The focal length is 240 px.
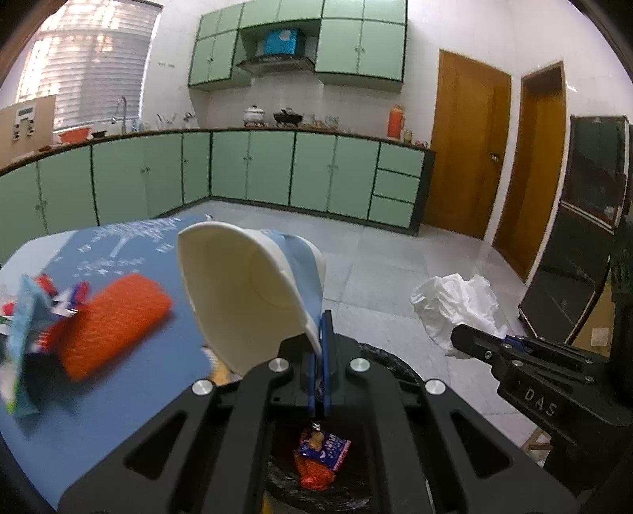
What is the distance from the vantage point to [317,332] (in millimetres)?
95

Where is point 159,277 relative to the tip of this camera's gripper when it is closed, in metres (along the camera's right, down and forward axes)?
(-0.197, -0.013, 0.125)

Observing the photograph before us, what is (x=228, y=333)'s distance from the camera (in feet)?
0.41

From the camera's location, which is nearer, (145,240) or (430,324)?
(430,324)

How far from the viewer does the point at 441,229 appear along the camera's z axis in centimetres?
244.8

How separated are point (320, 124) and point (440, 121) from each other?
126.1 centimetres

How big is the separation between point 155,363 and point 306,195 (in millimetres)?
2119

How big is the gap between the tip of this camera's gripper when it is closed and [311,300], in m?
0.03

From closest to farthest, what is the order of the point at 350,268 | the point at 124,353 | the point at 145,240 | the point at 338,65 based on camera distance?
the point at 124,353 < the point at 145,240 < the point at 350,268 < the point at 338,65

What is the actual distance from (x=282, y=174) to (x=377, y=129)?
109.8cm

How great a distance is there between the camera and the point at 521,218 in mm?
1751

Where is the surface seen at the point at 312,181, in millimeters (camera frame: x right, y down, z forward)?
(-52, -695, 2088)

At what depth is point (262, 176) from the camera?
2.19 metres

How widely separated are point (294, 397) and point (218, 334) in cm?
7.4

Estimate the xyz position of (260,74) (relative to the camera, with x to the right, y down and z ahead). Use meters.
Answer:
(-0.675, -2.139, 2.148)

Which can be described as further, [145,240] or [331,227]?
[331,227]

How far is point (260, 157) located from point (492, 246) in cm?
261.4

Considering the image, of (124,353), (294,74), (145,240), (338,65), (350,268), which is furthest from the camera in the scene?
(294,74)

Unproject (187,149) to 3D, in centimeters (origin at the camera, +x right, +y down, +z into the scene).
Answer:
(-122.4, -102.5, 186.4)

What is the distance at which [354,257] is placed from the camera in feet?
5.10

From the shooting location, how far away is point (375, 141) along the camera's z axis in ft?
5.90

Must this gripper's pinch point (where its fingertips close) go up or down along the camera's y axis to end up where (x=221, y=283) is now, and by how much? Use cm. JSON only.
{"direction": "up", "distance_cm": 2.1}

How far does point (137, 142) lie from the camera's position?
1285 mm

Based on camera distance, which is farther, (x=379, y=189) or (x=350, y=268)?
(x=379, y=189)

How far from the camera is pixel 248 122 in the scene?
85.94 inches

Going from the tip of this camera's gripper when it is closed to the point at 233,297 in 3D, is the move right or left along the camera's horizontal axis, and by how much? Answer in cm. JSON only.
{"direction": "left", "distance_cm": 4.9}

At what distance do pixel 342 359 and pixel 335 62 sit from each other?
238.6 cm
